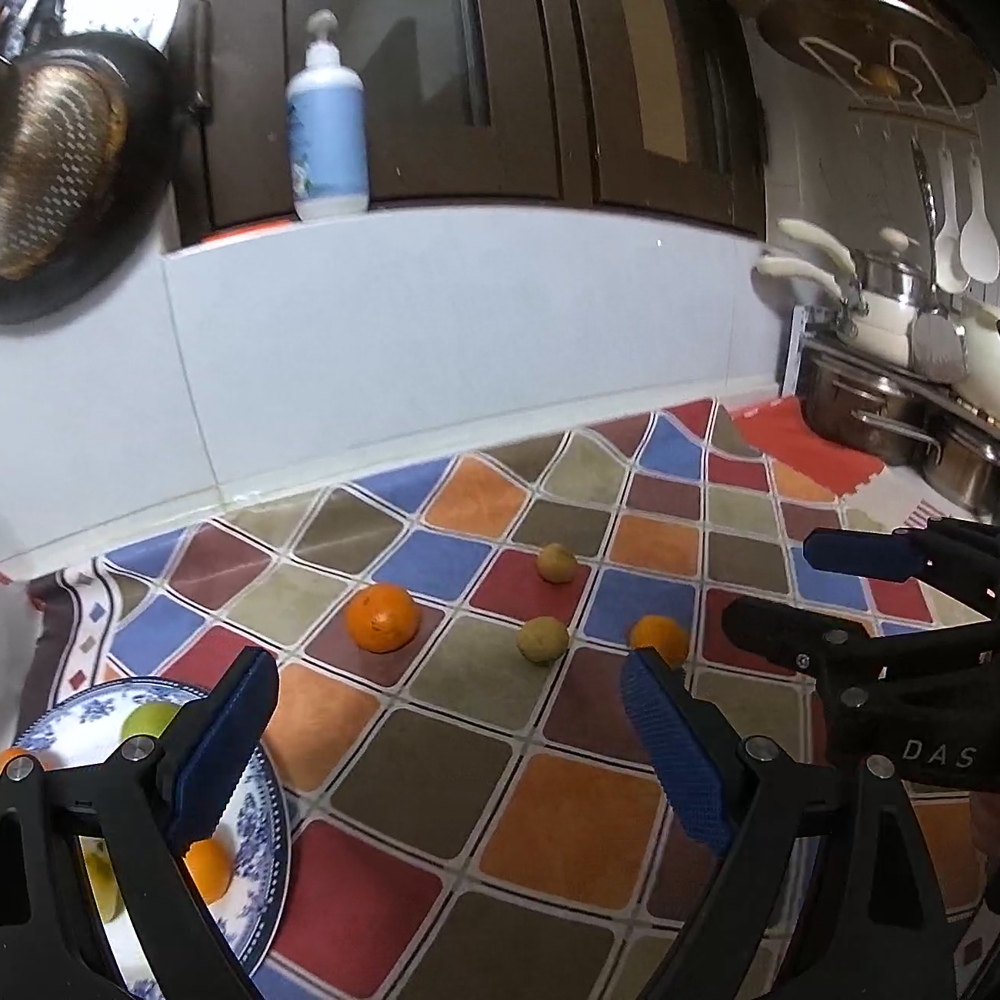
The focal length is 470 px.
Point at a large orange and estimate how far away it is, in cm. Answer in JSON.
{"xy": [381, 618], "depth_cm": 26.0}
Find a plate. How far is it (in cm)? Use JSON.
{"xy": [272, 815], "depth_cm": 17.3}
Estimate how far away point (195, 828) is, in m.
0.061
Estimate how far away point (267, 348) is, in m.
0.314
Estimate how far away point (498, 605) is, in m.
0.302
